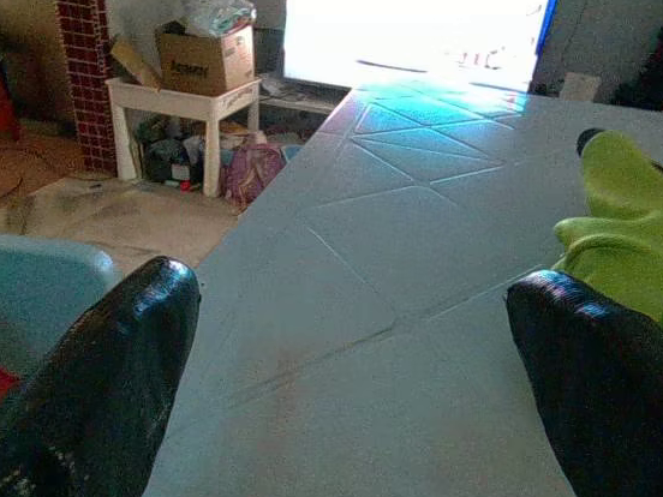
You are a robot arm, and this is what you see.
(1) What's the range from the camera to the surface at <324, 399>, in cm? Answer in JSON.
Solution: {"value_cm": 17.6}
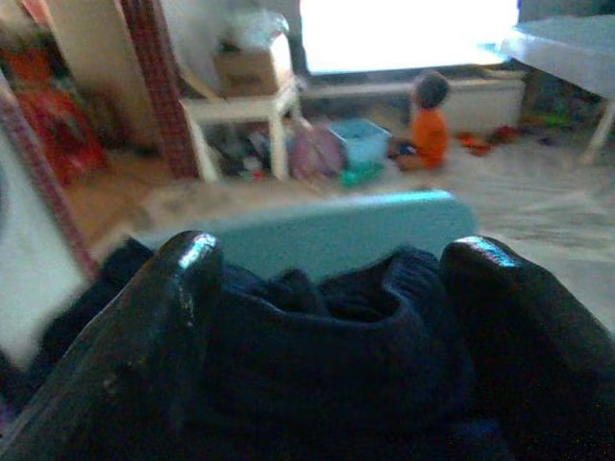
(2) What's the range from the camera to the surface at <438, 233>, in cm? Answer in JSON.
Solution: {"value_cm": 38.3}
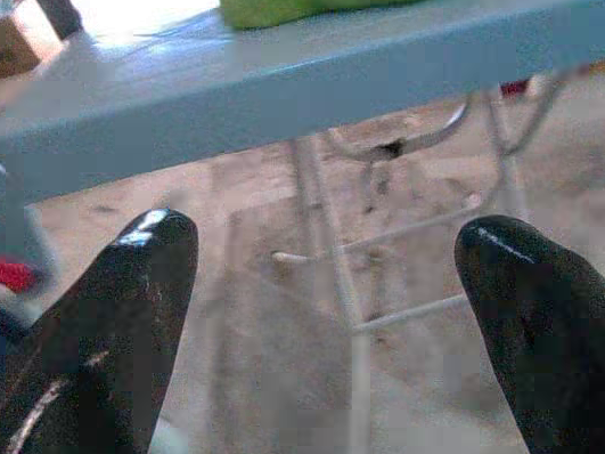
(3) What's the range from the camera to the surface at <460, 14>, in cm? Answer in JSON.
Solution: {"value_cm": 25.0}
